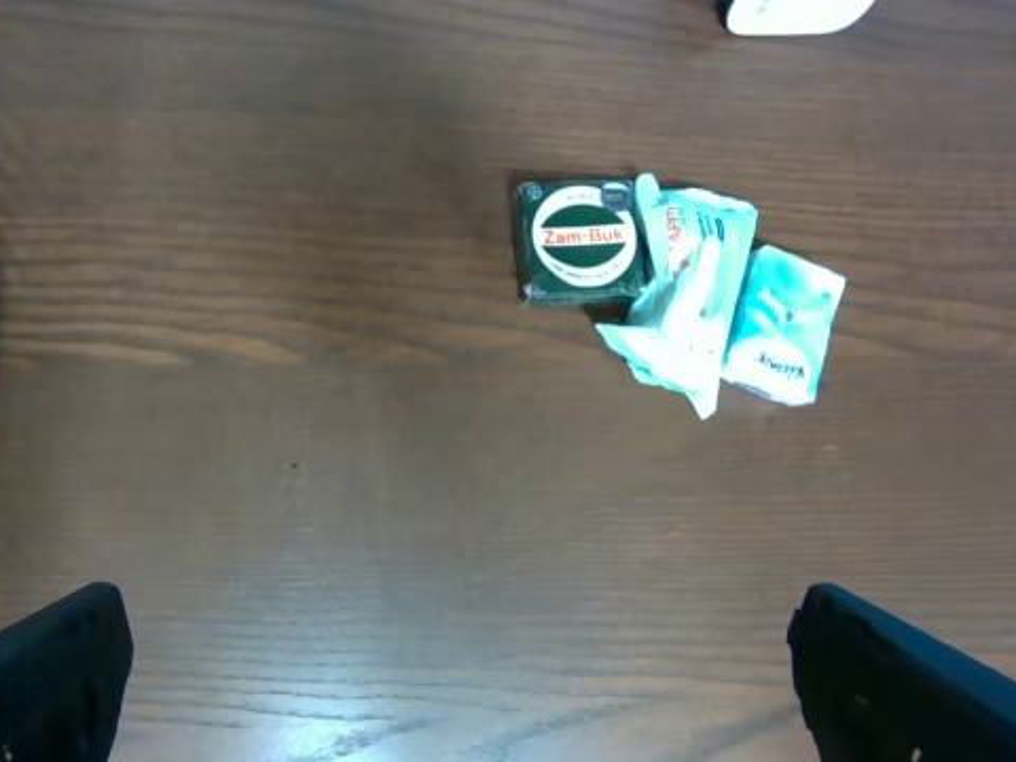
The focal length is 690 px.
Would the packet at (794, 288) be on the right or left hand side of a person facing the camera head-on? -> left
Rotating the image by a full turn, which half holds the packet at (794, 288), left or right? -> right
